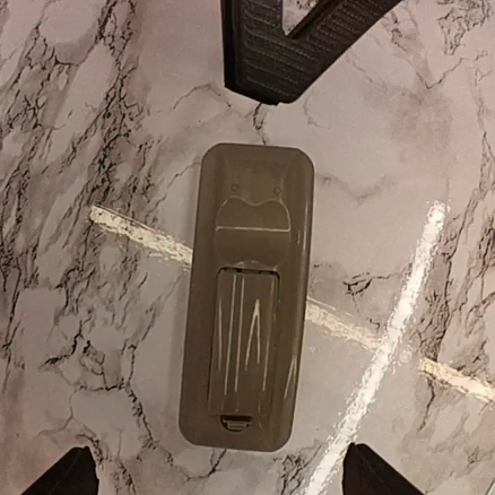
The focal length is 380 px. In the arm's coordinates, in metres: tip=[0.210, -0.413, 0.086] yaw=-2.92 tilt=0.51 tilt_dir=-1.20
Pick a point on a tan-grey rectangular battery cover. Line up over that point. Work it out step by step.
Tan-grey rectangular battery cover: pixel (249, 275)
Going straight down, the gripper lands at: (230, 418)
Error right in the image ≈ 0.008 m
Error up in the image ≈ 0.057 m
Image right, in the arm's axes = (cos(yaw), sin(yaw)) = (cos(-2.92), sin(-2.92)) = (-0.976, -0.220)
Image up, in the arm's axes = (-sin(yaw), cos(yaw)) = (0.220, -0.976)
Move = error right * image right + error up * image up = 0.008 * (-0.976, -0.220) + 0.057 * (0.220, -0.976) = (0.005, -0.057) m
Target = tip + move = (0.210, -0.413) + (0.005, -0.057) = (0.215, -0.470) m
Length of the move = sqrt(0.005^2 + (-0.057)^2) = 0.057 m
Lined up before moving (within 0.02 m)? 0.057 >= 0.02, so no
